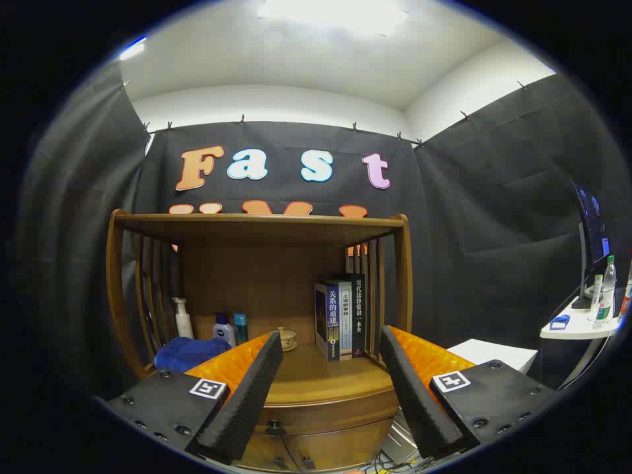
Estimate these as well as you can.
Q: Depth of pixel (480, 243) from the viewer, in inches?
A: About 37.8 in.
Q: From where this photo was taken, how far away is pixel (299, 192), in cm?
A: I'd estimate 113.0 cm.
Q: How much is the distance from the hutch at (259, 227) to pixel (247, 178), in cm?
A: Around 82.2 cm, point to point.
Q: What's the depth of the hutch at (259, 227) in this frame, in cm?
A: That's 39.1 cm.
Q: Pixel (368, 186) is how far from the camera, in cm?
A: Looks like 124.3 cm.
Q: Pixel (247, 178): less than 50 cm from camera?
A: no
